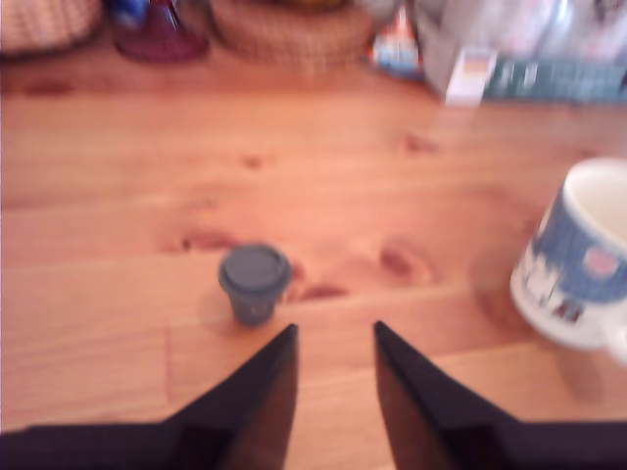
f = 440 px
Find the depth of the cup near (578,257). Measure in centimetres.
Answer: 22.7 centimetres
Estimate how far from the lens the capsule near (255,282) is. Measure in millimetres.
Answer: 214 millimetres
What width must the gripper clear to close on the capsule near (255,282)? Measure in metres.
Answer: 0.033 metres
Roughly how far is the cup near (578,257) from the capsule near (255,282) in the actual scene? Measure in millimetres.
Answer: 164 millimetres
